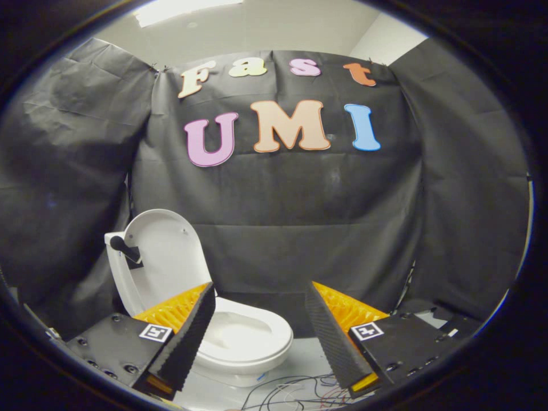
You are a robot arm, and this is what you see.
- The spot at (387, 263) and the dark flush handle at (125, 249): which one is nearer to the camera?
- the dark flush handle at (125, 249)
- How far away does the spot at (241, 255) sit from the point where this was shot? No need to be exact.
- 815 millimeters
- The dark flush handle at (125, 249) from the spot at (283, 140), distance? No need to be exact.
- 759 millimeters
- Need depth of the spot at (393, 183) from the camera. No need to be exact.
- 788 millimeters
